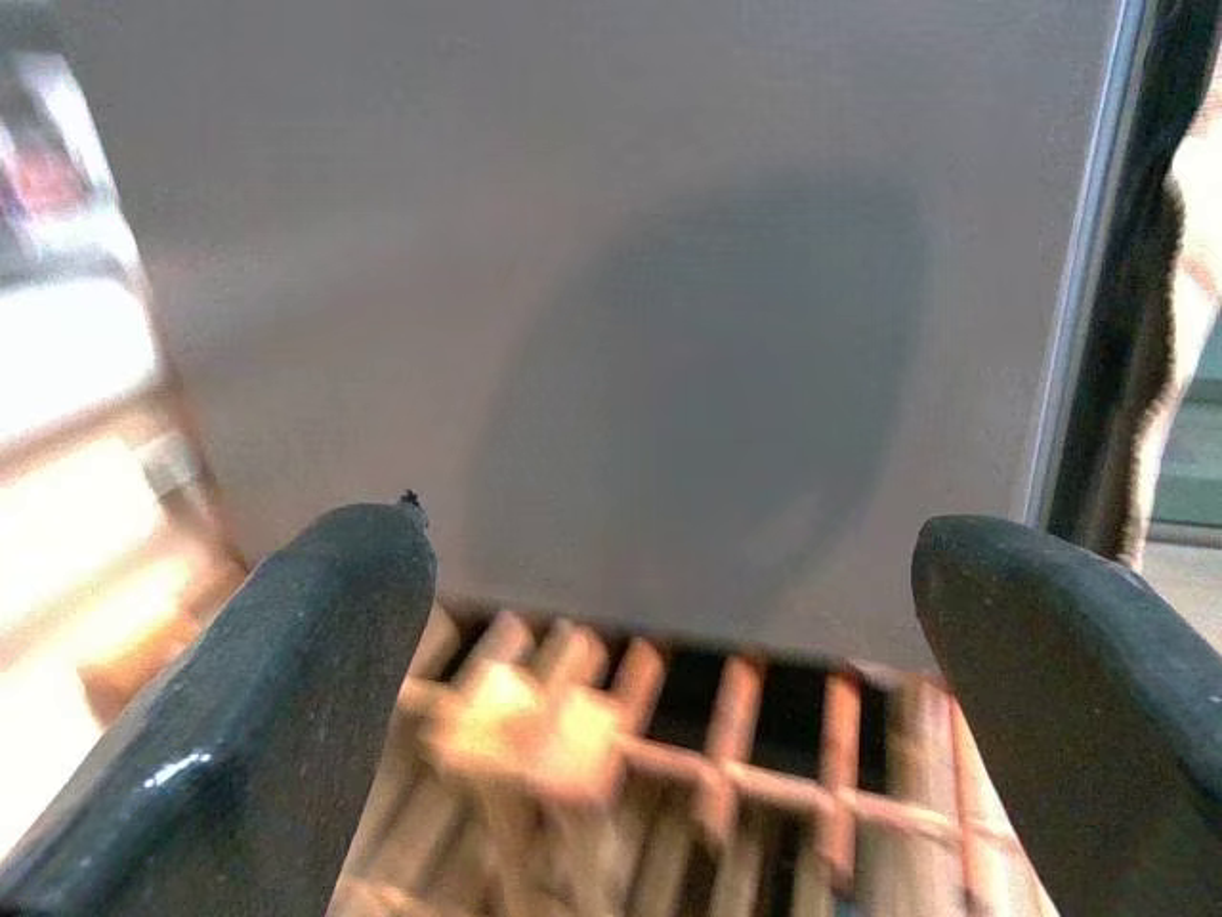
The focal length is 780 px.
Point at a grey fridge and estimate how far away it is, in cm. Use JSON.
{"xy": [632, 304], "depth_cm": 29.0}
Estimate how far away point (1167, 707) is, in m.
0.060
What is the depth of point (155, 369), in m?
0.376
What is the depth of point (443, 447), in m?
0.349
